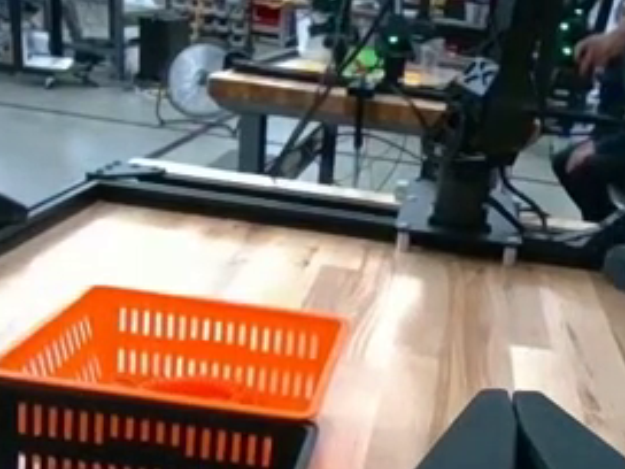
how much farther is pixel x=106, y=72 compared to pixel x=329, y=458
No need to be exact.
3793 millimetres
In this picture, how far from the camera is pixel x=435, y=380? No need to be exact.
493 millimetres
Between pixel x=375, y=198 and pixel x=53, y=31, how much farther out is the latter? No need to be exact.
3167 millimetres
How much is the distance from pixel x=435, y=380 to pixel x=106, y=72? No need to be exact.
3978 millimetres
